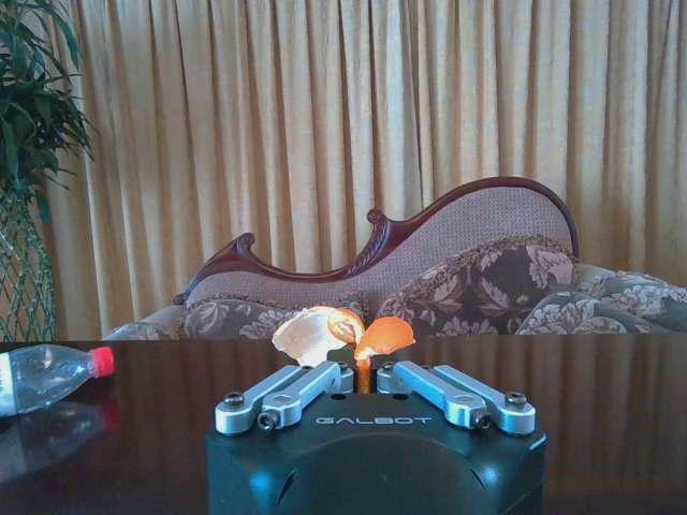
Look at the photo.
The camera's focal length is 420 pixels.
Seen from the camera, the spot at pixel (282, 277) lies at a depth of 181 cm.
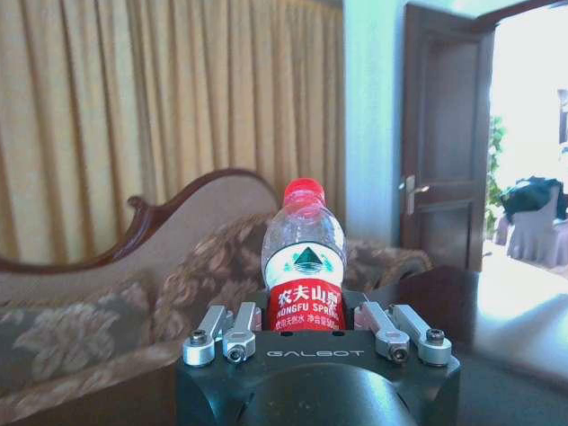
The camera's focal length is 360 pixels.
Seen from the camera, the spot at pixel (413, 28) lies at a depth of 207 cm.
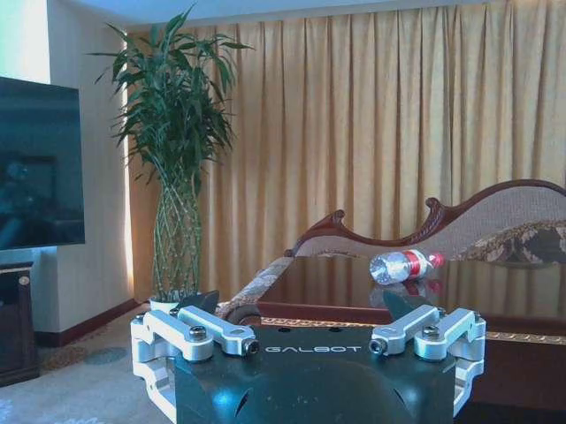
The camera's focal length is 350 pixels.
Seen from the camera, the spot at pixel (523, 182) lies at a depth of 200 cm.
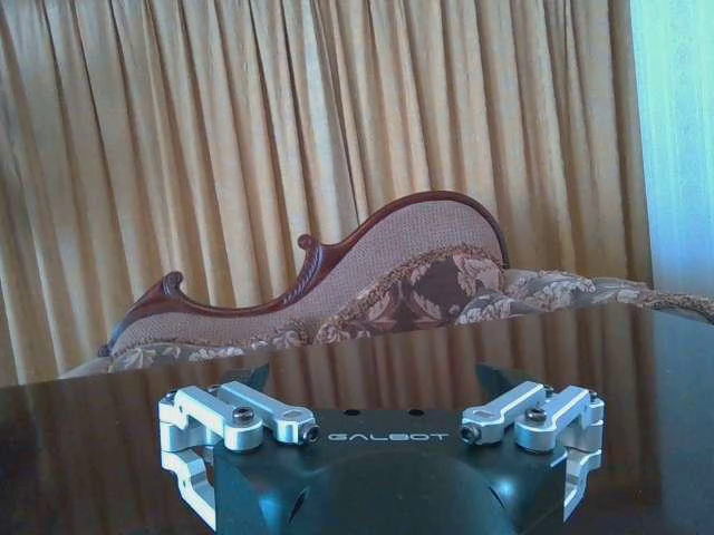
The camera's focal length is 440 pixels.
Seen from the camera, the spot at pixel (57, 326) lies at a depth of 226 cm.
